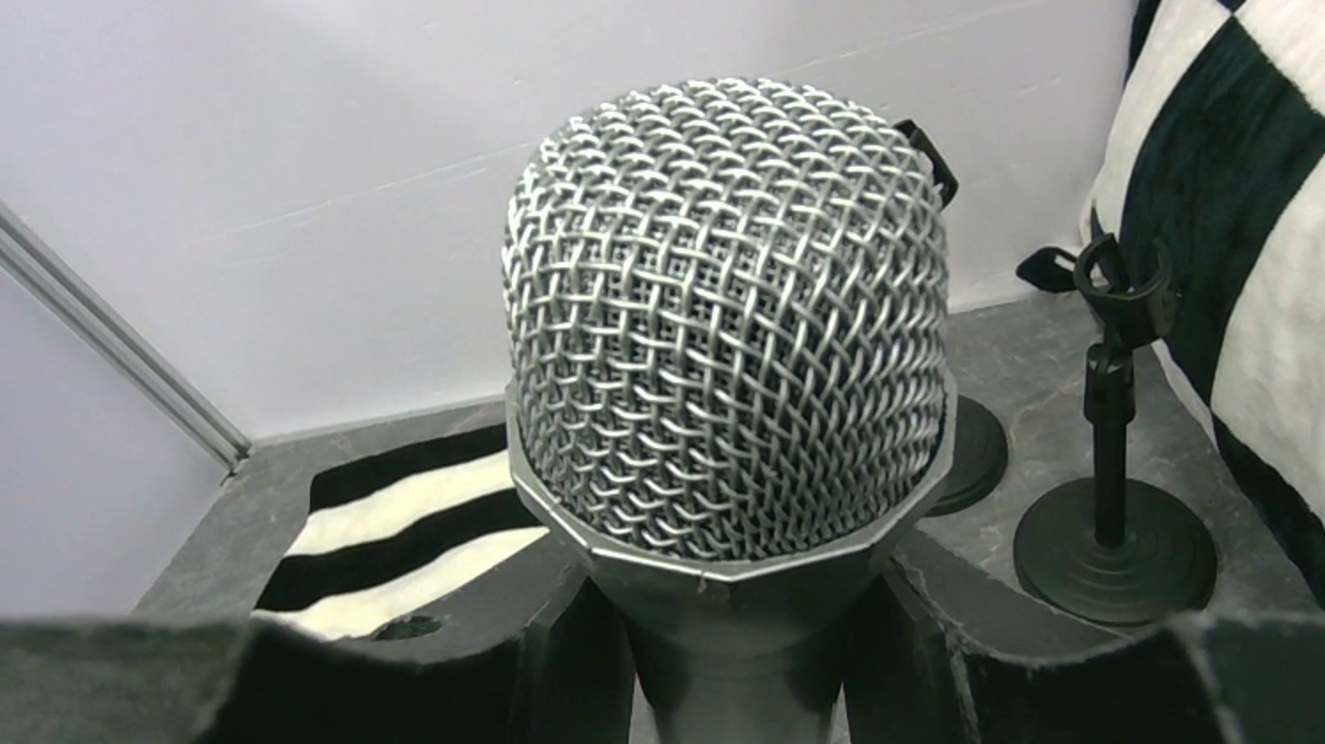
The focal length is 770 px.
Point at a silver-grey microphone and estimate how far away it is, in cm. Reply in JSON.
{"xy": [732, 388], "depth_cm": 6.8}
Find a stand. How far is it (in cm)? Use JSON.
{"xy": [1113, 548], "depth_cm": 44.8}
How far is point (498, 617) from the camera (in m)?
0.078
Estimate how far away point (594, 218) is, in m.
0.070
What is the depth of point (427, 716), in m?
0.048
